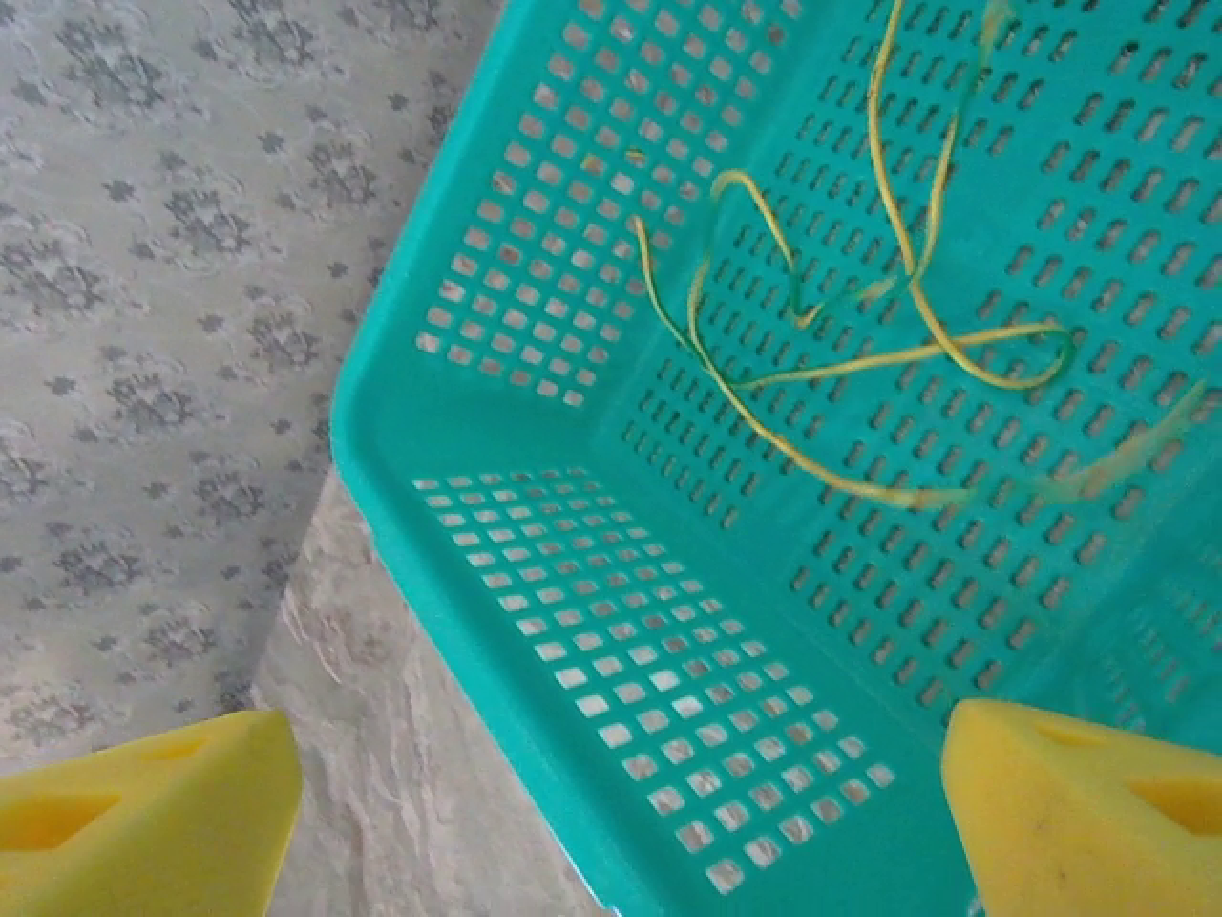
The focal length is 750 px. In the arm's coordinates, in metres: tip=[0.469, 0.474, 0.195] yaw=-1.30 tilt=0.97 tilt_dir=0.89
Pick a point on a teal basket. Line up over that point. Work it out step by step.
Teal basket: at (715, 654)
Where the gripper would land: (992, 701)
Error right in the image ≈ -0.066 m
Error up in the image ≈ 0.015 m
Image right, in the arm's axes = (cos(yaw), sin(yaw)) = (cos(-1.30), sin(-1.30)) = (0.267, -0.964)
Image up, in the arm's axes = (-sin(yaw), cos(yaw)) = (0.964, 0.267)
Move = error right × image right + error up × image up = -0.066 × (0.267, -0.964) + 0.015 × (0.964, 0.267) = (-0.003, 0.068) m
Goal = tip + move = (0.469, 0.474) + (-0.003, 0.068) = (0.466, 0.542) m
Length of the move = √((-0.003)² + 0.068²) = 0.068 m
Lined up before the move (within 0.02 m)? 0.068 ≥ 0.02, so no
